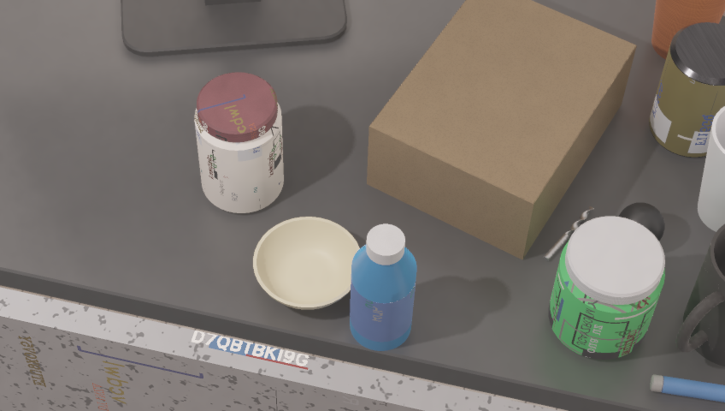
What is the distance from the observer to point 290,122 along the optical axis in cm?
134.6

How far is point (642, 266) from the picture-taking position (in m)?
1.14

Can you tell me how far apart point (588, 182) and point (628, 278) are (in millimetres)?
195

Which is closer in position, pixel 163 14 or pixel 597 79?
pixel 597 79

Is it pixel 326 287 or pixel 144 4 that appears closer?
pixel 326 287

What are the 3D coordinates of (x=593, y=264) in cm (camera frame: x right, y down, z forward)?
(18.3, 4.6, 114.0)

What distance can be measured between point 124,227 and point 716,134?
0.52 metres

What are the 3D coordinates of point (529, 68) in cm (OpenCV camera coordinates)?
(14.9, -12.2, 128.0)

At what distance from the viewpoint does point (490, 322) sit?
1.22m

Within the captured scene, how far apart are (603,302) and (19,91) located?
591 millimetres

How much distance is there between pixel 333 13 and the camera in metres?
1.42

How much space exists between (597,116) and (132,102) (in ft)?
1.42

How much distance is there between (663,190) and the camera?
1.31m

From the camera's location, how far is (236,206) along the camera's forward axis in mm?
1268

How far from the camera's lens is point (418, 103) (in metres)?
1.25

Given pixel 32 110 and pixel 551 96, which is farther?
pixel 32 110

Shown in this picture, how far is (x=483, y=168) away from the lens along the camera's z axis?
3.978 feet
